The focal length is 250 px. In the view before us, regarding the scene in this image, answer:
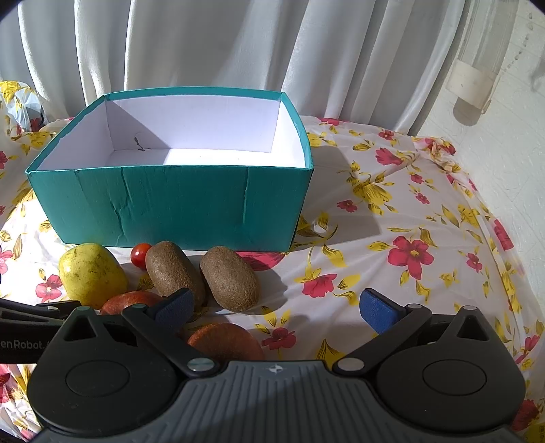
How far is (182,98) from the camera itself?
1.047 feet

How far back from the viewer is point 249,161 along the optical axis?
1.264 feet

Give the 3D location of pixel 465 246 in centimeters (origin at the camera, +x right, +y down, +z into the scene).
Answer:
(32.0, 2.9, 34.0)

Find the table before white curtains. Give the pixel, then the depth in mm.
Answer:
(211,44), 399 mm

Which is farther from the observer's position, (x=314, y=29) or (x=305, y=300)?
(x=314, y=29)

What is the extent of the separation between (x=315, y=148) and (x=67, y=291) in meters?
0.438

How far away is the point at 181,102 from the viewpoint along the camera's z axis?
0.324 meters

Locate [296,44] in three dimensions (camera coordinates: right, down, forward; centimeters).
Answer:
(4.4, -38.2, 42.2)

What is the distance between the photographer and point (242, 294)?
0.670 feet

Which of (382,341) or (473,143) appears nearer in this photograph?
(382,341)

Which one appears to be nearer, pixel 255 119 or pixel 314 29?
pixel 255 119

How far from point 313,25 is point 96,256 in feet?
1.738

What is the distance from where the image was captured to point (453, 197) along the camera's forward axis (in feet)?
1.444

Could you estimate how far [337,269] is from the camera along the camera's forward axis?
27.3cm

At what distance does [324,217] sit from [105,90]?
1.670ft

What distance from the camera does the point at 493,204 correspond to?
0.396 metres

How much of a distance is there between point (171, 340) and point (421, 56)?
72.4 centimetres

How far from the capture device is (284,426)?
0.037 metres
